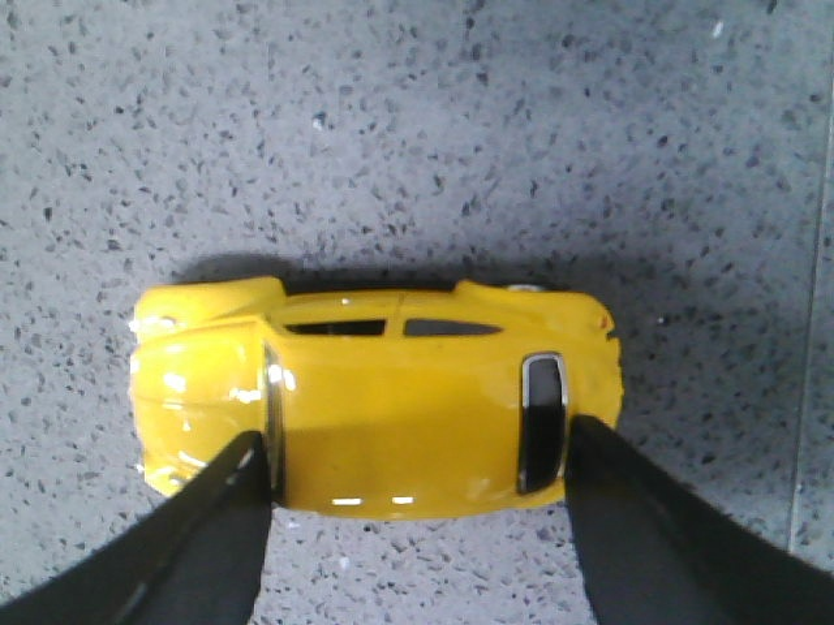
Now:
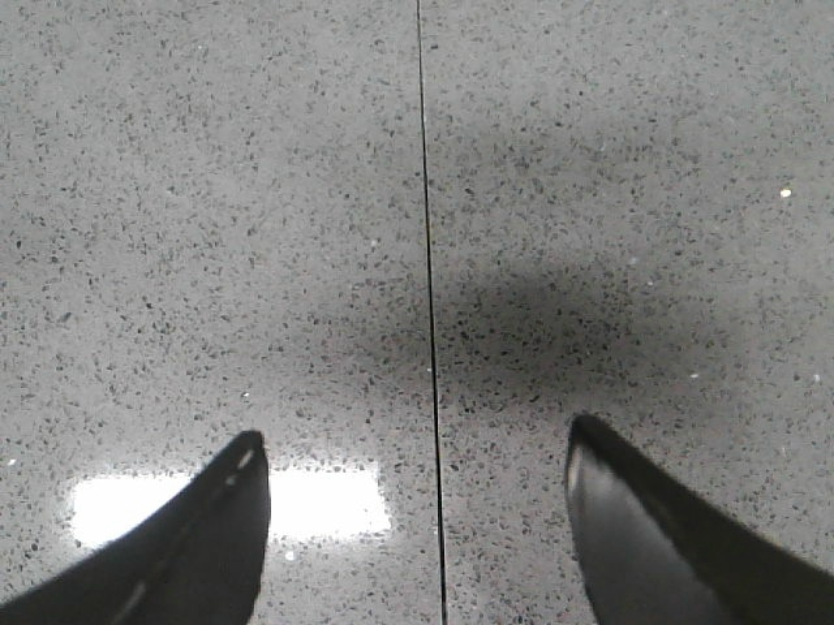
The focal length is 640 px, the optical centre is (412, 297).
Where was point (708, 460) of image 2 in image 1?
out of view
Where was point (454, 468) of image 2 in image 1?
out of view
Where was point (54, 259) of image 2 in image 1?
[113, 246]
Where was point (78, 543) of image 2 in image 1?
out of view
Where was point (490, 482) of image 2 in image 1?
out of view
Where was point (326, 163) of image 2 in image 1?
[628, 69]
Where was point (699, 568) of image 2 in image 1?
on the gripper
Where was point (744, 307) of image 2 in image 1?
out of view
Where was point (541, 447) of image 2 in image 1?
out of view
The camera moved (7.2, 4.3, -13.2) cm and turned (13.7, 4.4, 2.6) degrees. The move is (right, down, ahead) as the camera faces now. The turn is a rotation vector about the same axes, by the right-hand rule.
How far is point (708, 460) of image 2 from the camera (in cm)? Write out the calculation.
Same point in image 1: out of view, so can't triangulate
Depth ≈ 27.3 cm
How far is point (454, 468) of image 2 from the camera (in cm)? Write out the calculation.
Same point in image 1: out of view, so can't triangulate
Depth ≈ 27.0 cm
